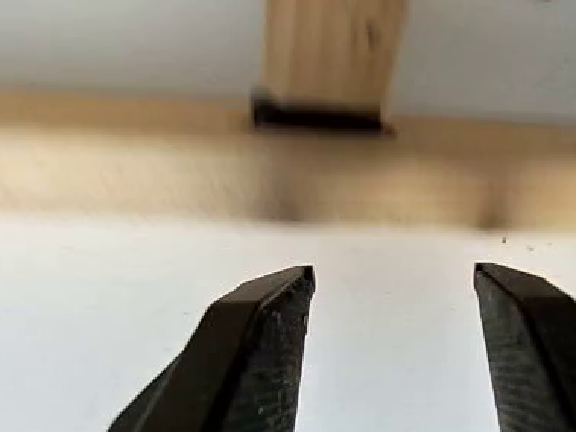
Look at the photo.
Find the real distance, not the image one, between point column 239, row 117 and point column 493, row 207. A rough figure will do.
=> 2in
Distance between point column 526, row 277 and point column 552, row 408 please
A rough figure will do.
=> 1in
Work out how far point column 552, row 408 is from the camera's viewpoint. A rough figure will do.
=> 2in
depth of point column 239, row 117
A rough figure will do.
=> 4in
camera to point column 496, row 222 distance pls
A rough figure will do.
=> 4in
